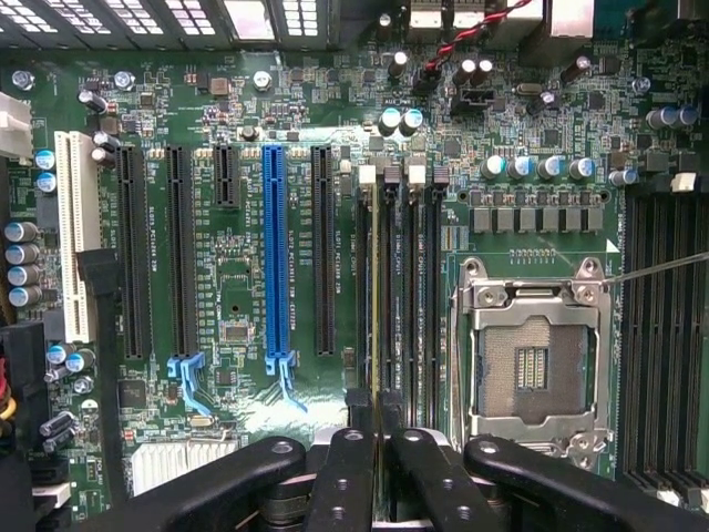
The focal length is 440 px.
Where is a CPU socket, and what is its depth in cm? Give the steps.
Location: (540, 331)
Edge pixels: (469, 363), (610, 362)
Span in the image = √((610 - 469)² + (363 - 362)²) = 141 px
True span ≈ 6.8 cm
Depth = focal length · true span / span in the image = 440 · 6.8 / 141 = 21.2 cm
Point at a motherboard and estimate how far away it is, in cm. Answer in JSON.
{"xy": [328, 224], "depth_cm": 19.2}
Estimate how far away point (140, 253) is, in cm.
18.8
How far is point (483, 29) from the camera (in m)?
0.179
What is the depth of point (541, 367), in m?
0.202
